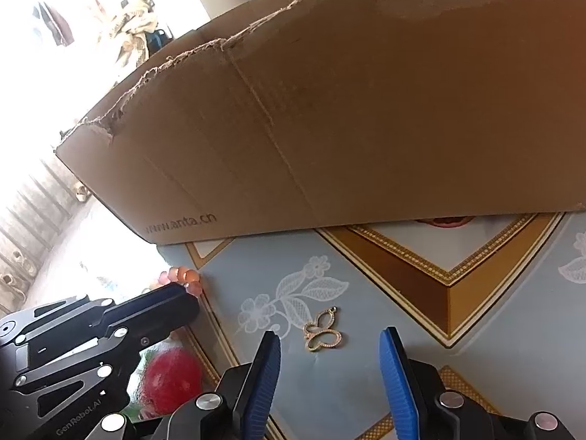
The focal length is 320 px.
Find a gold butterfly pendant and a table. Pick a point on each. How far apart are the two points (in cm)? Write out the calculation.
Gold butterfly pendant: pixel (323, 334), depth ≈ 14.2 cm
Table: pixel (505, 352), depth ≈ 10.8 cm
Difference across the image ≈ 7.1 cm
Depth difference = 14.2 - 10.8 = 3.4 cm
Distance = sqrt(difference across the image^2 + depth difference^2) = sqrt(7.1^2 + 3.4^2) = 7.9 cm
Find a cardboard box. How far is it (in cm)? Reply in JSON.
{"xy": [375, 117], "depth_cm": 10.7}
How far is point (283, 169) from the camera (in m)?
0.14
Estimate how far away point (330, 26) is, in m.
0.08
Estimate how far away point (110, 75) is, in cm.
141.0
